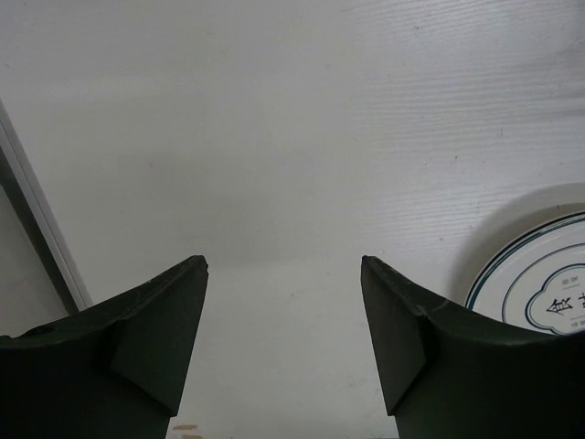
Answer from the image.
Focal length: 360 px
Depth comparison of the spot at pixel 301,106 and the spot at pixel 88,395: the farther is the spot at pixel 301,106.
From the lens, the spot at pixel 17,210 is about 32.4 centimetres away.
Going straight from the spot at pixel 301,106 to the spot at pixel 502,85 covers 13.8 centimetres.
The distance between the lens and the spot at pixel 389,137 is 26.1 centimetres.
The spot at pixel 522,182 and the spot at pixel 17,210 sit about 43.0 centimetres from each other.
The spot at pixel 502,85 appears at a camera distance of 24.0 centimetres.
The camera depth at the spot at pixel 170,201 is 29.6 centimetres.
The range from the camera to the spot at pixel 522,182 is 26.8 centimetres.
